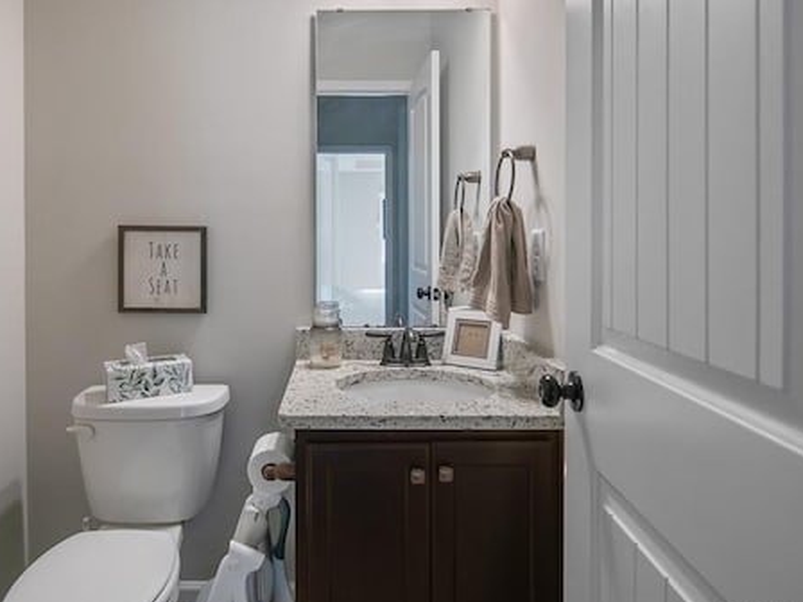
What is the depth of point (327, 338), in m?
1.781
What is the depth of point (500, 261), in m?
1.488
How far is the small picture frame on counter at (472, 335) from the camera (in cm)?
172.9
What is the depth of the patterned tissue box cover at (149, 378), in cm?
170.0
